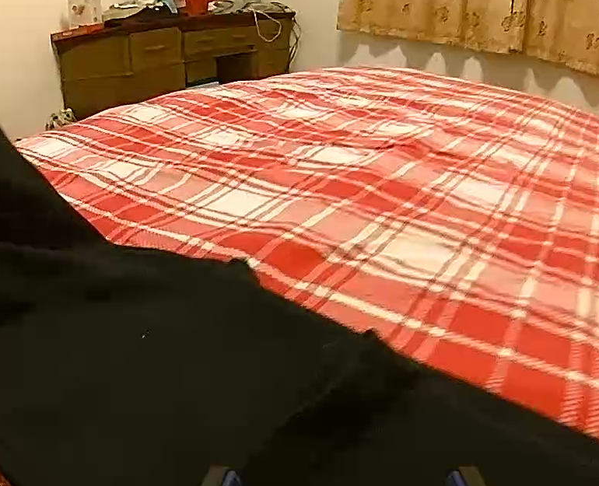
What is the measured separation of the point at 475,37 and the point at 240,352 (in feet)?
6.917

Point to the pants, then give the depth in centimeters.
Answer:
(148,361), 21.0 centimeters

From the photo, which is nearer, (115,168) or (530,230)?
(530,230)

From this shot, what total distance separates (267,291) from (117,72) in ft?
5.949

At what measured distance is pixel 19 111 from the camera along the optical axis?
6.003 ft

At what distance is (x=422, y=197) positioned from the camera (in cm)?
40.5

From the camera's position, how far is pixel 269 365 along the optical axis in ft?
0.665

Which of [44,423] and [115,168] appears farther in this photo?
[115,168]

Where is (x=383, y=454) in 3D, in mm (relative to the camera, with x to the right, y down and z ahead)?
(30, 76, 160)

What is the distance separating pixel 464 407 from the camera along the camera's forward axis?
0.580 feet

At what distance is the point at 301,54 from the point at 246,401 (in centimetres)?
258.8

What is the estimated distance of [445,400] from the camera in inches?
7.12

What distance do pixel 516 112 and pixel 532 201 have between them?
551 millimetres

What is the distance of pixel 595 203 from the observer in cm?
42.4

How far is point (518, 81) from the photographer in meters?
1.924

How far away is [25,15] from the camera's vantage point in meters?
1.691

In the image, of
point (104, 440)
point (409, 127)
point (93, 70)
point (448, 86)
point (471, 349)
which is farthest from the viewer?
point (93, 70)

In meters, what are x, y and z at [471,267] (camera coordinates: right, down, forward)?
(0.110, 0.013, 0.296)
